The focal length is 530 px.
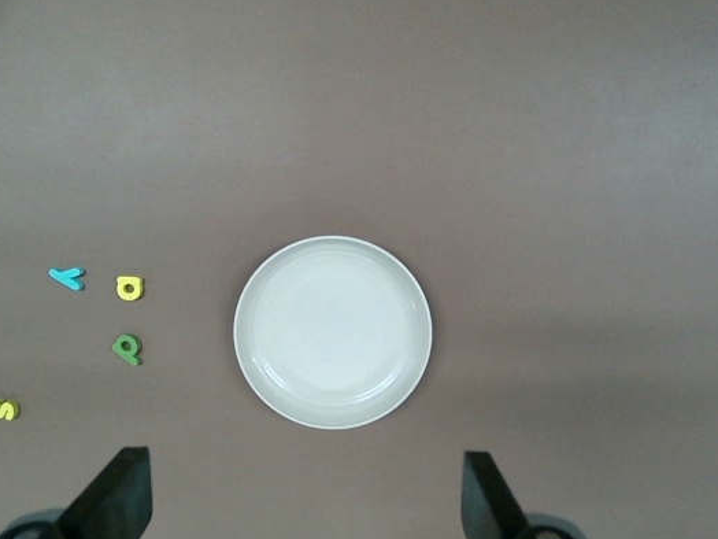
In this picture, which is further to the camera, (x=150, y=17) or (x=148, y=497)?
(x=150, y=17)

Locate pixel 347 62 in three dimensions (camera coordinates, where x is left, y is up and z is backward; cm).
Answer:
(1.2, 20.3, -52.0)

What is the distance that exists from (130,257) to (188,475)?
247mm

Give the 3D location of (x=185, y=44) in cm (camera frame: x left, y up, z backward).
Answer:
(17.2, 22.3, -51.8)

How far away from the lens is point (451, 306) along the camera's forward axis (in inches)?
21.70

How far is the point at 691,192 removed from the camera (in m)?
0.535

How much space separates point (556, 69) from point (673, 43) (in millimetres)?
114

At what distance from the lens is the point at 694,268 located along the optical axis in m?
0.545

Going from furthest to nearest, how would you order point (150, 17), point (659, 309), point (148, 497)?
point (659, 309) > point (150, 17) > point (148, 497)

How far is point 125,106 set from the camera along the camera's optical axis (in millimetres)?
526

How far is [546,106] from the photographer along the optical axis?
525 millimetres

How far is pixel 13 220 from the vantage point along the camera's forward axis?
21.31 inches

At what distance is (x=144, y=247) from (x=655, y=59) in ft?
1.782

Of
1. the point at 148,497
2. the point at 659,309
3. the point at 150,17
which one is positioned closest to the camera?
the point at 148,497

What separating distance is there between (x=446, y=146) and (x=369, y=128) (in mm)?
78

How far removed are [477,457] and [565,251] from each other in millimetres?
445

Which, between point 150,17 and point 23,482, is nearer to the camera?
point 150,17

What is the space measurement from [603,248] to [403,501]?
1.121 ft

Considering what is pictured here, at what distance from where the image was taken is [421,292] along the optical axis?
52.5cm

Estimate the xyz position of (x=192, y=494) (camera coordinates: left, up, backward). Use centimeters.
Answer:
(18.5, -24.9, -58.1)

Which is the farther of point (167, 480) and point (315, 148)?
point (167, 480)

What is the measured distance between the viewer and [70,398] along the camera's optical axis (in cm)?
56.7

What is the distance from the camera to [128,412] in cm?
56.8
